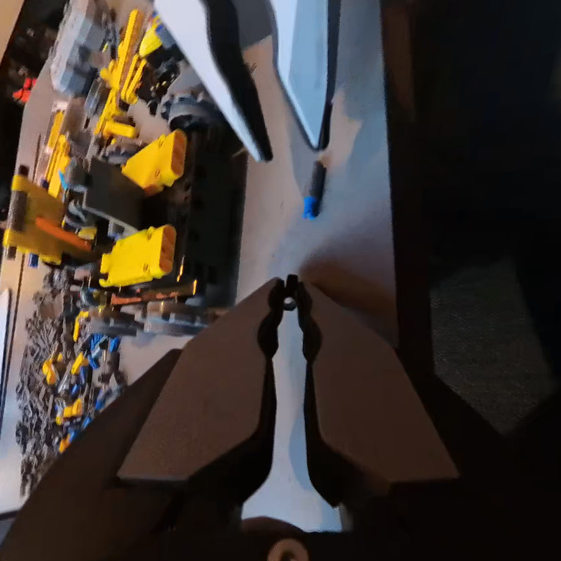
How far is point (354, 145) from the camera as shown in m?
0.15

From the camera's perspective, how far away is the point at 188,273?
170mm

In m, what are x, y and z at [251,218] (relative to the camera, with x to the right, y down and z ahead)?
(-0.015, -0.031, 0.191)

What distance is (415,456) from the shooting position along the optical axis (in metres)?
0.06

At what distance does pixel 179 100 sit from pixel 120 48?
0.794 ft

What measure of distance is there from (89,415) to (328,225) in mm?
252

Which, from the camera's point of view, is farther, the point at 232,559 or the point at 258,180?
the point at 258,180

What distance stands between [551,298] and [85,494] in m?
0.15

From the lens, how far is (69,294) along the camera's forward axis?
0.32m

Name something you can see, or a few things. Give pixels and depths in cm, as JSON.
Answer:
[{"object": "pin", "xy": [315, 188], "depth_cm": 15.6}]

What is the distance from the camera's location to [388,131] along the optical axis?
143 millimetres

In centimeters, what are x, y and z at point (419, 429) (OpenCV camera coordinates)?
(2.9, 3.1, 7.0)

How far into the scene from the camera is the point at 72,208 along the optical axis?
0.19 metres

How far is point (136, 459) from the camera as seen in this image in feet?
0.21

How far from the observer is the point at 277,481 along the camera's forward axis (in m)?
0.14
